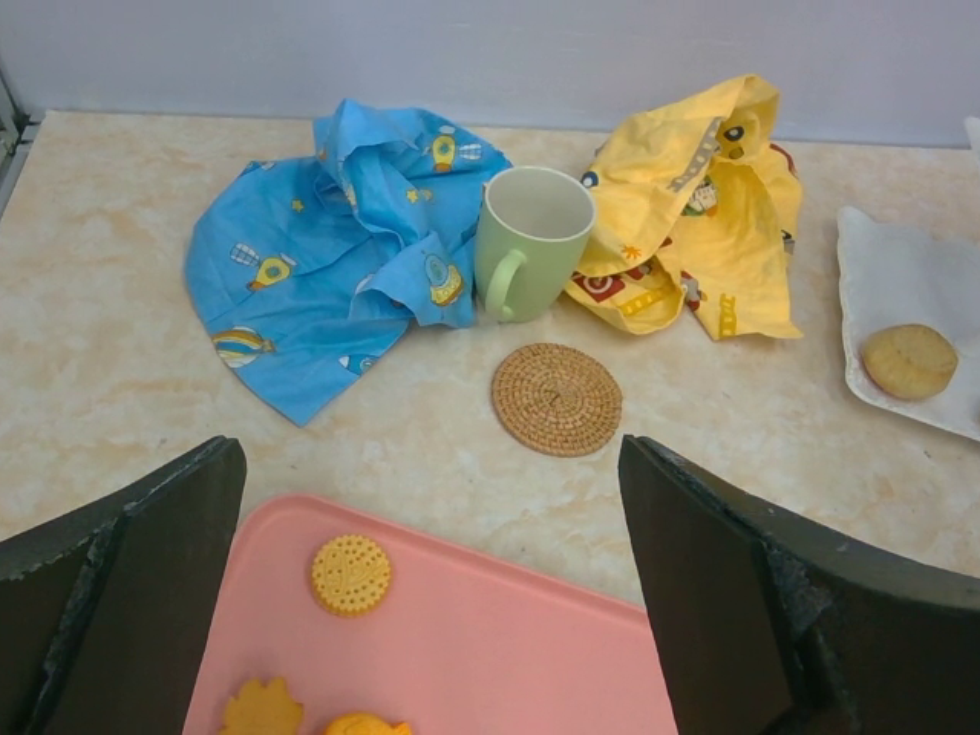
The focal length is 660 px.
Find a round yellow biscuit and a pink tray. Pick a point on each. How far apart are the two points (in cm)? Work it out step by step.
Round yellow biscuit: pixel (352, 565), depth ~ 39.4 cm
Pink tray: pixel (492, 650), depth ~ 38.2 cm
Offset in the image plane ~ 9.4 cm
Depth offset = 39.4 - 38.2 = 1.2 cm
Total distance = sqrt(offset in the image plane**2 + depth offset**2) = sqrt(9.4**2 + 1.2**2) = 9.5 cm
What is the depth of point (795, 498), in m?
0.468
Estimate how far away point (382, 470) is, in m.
0.447
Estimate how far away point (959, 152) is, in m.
0.770
